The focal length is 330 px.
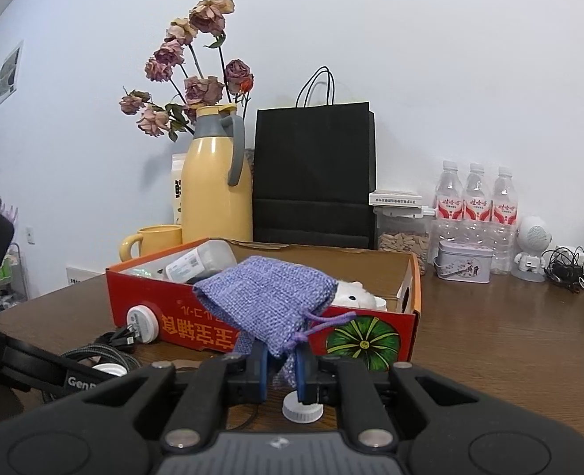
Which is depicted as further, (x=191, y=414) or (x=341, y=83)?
(x=341, y=83)

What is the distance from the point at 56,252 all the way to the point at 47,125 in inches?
23.22

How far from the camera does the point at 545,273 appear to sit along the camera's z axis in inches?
21.99

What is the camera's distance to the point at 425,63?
0.628 meters

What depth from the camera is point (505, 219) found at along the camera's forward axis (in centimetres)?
57.0

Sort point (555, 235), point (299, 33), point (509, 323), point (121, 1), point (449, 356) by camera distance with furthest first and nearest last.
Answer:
point (121, 1), point (299, 33), point (555, 235), point (509, 323), point (449, 356)

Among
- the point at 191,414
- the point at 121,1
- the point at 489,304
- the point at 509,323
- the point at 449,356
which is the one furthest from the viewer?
the point at 121,1

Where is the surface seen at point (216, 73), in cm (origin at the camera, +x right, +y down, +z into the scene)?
(-20.3, -45.4, 80.9)

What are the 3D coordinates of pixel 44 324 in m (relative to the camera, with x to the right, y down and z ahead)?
(-0.321, 0.106, 0.327)

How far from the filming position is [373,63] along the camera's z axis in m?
0.670

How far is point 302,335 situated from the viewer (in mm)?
121

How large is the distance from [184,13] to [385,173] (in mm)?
781

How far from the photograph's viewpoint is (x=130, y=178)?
3.179 ft

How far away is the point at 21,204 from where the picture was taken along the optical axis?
1.291m

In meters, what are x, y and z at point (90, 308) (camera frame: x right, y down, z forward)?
(-0.284, 0.095, 0.394)

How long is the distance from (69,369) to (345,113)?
0.607 meters

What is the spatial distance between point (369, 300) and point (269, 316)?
0.204m

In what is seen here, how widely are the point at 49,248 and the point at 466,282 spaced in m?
1.600

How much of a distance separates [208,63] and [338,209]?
571 mm

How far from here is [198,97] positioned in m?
0.604

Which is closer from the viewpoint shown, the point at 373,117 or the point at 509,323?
the point at 509,323

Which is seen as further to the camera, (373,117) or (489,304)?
(373,117)

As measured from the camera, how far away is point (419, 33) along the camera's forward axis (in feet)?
2.025
